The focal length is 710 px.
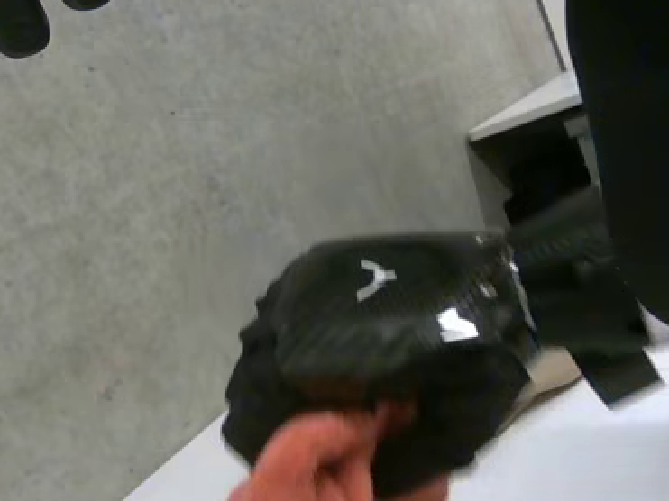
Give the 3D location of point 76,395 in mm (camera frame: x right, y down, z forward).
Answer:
(-274, 154, 746)

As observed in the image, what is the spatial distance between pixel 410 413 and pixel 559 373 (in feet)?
1.214

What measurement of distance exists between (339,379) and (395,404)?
29 millimetres

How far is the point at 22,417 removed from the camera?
2.270 feet

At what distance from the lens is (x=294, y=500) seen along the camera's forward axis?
23.3 centimetres

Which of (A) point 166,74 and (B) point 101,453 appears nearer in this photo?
(B) point 101,453

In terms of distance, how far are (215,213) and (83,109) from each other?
9.15 inches

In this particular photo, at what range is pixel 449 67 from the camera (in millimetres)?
1775

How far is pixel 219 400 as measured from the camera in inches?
35.82

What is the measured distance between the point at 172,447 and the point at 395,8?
3.745 ft

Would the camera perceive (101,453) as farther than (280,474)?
Yes

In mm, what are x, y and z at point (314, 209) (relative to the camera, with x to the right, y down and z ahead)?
(-34, -68, 1169)

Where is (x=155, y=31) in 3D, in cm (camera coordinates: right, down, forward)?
(-24.8, -30.4, 95.7)

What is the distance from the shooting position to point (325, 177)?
3.986 feet

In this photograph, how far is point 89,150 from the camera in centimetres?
82.6

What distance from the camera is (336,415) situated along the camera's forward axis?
0.256 meters

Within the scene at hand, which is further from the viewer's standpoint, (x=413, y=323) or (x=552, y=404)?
(x=552, y=404)

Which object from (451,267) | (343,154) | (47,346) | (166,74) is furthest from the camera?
(343,154)

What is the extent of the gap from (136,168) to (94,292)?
17.6cm

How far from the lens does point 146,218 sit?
2.870 ft

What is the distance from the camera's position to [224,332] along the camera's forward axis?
3.101 ft

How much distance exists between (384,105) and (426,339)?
1.231 meters

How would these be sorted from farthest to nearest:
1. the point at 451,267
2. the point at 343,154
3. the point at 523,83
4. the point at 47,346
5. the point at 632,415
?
the point at 523,83 → the point at 343,154 → the point at 47,346 → the point at 632,415 → the point at 451,267
